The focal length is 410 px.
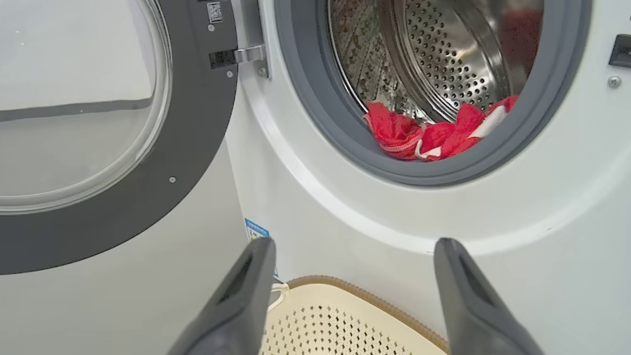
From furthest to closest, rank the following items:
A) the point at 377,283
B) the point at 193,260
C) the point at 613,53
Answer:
the point at 193,260 → the point at 377,283 → the point at 613,53

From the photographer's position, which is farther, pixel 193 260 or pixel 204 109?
pixel 193 260

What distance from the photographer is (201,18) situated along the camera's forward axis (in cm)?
49.2

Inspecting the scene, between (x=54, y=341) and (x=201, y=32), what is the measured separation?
0.60 metres

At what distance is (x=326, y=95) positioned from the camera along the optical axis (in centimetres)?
54.3

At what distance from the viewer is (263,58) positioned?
55.8 cm

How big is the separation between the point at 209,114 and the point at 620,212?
1.506ft

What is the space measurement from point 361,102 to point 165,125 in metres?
0.27

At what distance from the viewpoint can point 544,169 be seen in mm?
353

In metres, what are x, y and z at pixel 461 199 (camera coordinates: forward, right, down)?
(0.427, 0.159, 0.024)

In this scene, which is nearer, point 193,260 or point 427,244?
point 427,244

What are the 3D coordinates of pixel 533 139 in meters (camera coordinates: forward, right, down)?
(0.356, 0.198, -0.035)

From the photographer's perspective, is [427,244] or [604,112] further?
[427,244]

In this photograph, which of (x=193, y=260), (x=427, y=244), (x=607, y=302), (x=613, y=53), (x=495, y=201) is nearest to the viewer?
(x=613, y=53)

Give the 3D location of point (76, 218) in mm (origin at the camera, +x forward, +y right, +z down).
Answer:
(463, -269, 47)

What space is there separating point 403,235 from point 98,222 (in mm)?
366

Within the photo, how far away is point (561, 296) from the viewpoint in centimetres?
36.2

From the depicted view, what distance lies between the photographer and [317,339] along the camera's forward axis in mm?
613

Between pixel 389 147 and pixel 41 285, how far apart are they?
79.4cm

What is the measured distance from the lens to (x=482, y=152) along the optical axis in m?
0.39

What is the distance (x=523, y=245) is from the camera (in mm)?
371

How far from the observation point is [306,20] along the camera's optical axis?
524 mm

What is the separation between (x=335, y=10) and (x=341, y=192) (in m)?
0.25
